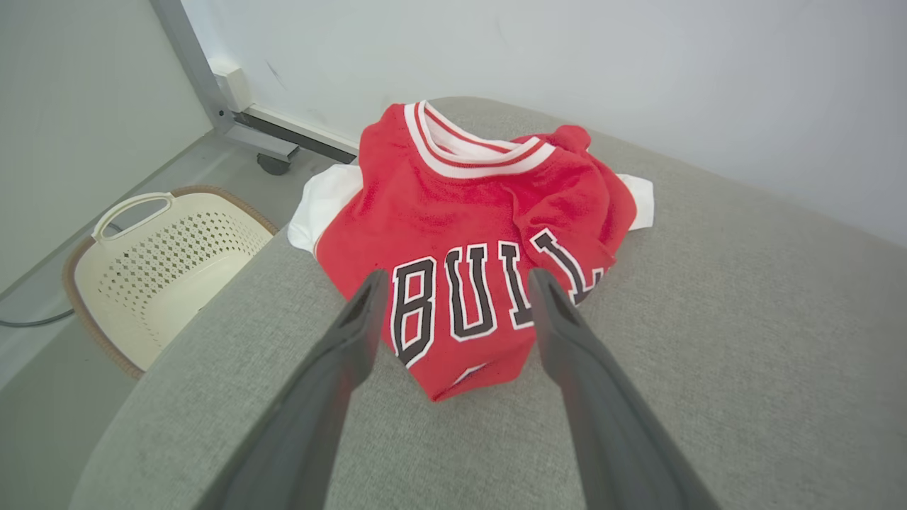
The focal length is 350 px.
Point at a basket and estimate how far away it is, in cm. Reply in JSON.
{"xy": [146, 273], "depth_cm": 54.6}
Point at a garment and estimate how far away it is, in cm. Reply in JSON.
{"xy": [461, 210], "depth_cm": 22.1}
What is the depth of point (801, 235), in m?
0.301
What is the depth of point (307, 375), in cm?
7.1
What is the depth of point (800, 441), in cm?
18.8
